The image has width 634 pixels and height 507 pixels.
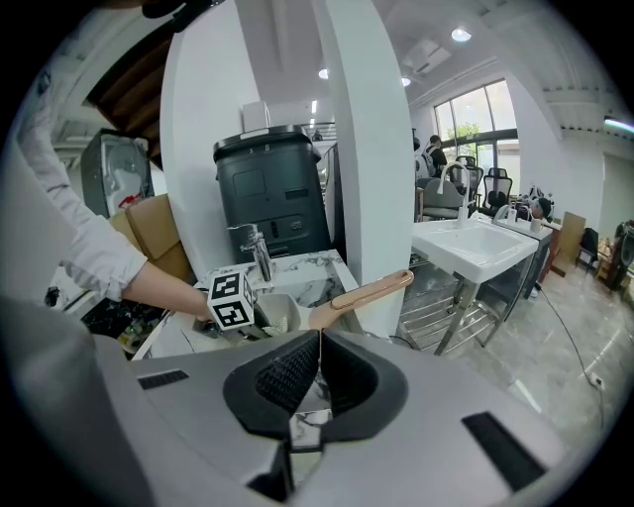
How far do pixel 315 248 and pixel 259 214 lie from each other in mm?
359

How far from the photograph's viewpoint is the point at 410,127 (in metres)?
0.363

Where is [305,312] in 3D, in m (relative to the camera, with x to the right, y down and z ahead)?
(-0.027, 0.111, 0.273)

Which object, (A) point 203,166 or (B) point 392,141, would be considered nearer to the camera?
(B) point 392,141

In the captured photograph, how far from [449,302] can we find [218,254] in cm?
168.9

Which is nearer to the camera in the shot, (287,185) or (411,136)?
(411,136)

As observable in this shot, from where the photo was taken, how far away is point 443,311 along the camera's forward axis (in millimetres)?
865

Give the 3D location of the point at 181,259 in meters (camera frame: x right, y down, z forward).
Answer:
(-0.753, 0.031, 0.646)

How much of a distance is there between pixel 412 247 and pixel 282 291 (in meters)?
0.551

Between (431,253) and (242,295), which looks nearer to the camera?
(242,295)

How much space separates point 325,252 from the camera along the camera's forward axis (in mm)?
494

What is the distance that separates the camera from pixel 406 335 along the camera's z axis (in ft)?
2.474

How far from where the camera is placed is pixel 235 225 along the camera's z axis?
738 millimetres

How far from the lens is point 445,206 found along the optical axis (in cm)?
132.2

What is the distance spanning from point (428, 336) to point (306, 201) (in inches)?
42.98

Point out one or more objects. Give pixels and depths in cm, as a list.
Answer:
- black bin (266, 193): 69.3 cm
- white pillar (370, 149): 38.6 cm

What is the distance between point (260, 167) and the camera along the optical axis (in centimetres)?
64.2

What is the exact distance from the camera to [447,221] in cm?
72.4
